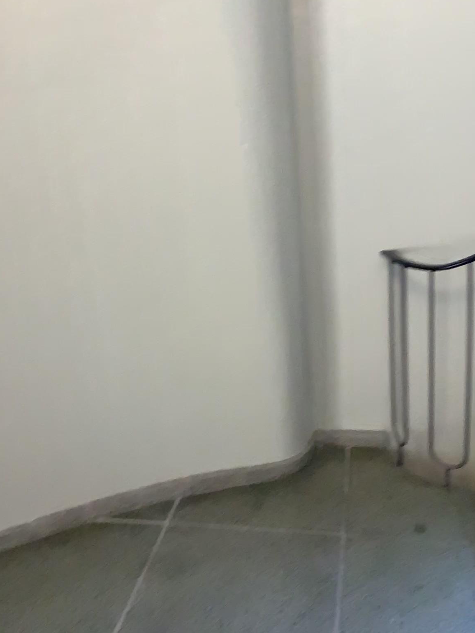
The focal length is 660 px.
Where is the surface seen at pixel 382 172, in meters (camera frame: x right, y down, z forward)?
(0.58, -0.58, 2.65)

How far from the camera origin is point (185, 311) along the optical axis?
100 inches

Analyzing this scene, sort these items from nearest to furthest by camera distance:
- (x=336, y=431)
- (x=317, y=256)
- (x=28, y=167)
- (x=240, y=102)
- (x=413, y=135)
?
1. (x=28, y=167)
2. (x=240, y=102)
3. (x=413, y=135)
4. (x=317, y=256)
5. (x=336, y=431)

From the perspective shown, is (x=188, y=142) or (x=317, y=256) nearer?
(x=188, y=142)

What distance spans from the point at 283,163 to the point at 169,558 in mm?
1527

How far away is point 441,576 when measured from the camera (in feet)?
7.14

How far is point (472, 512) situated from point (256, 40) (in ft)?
6.31

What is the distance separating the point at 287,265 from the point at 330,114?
62cm

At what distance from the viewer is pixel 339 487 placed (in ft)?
8.99

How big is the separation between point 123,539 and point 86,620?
1.37ft

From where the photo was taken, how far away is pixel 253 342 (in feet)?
8.66

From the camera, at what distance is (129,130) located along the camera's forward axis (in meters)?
2.30

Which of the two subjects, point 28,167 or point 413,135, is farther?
point 413,135

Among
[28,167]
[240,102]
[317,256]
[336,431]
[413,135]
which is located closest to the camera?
[28,167]

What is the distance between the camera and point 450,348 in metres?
2.83

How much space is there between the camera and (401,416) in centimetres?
296

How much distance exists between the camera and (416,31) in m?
2.47

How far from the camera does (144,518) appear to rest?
262cm

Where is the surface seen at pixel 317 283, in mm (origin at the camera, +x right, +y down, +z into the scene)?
(348, -141, 2856)

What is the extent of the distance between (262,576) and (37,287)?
1.28m

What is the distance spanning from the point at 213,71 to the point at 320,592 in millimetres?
1808

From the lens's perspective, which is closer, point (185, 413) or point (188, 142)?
point (188, 142)

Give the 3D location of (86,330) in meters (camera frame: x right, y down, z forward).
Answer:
(-0.57, 0.05, 2.45)
